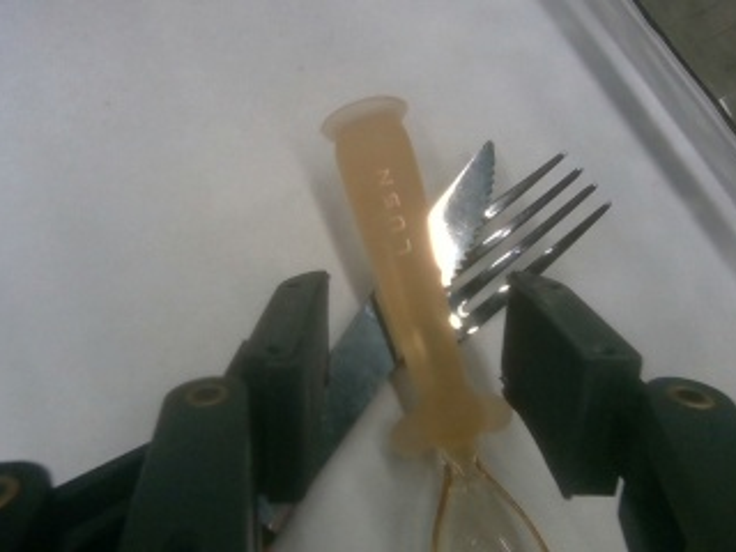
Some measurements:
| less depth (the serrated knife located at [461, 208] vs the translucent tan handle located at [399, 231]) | The translucent tan handle |
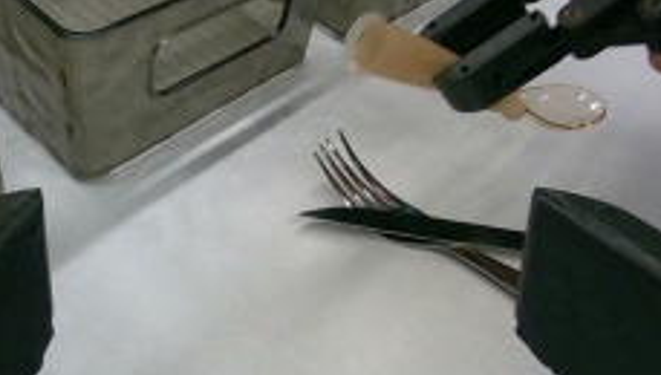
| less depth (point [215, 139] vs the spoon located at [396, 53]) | The spoon located at [396, 53] |
